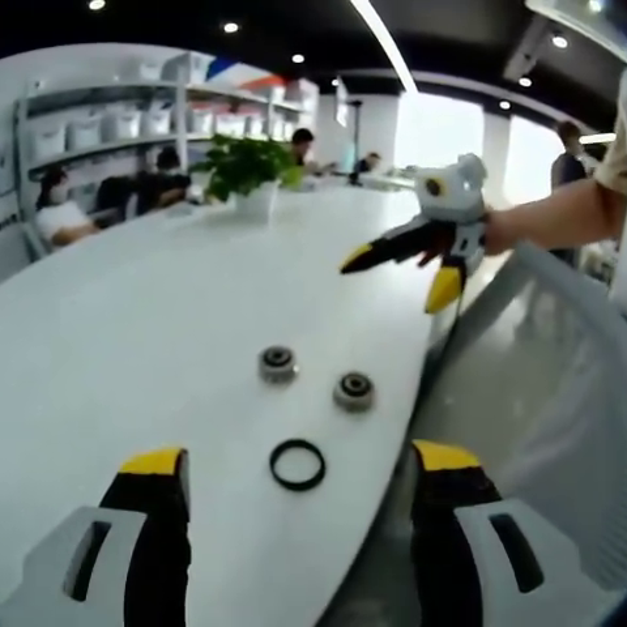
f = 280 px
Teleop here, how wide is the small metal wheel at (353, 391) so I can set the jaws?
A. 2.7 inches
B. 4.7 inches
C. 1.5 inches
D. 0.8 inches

C

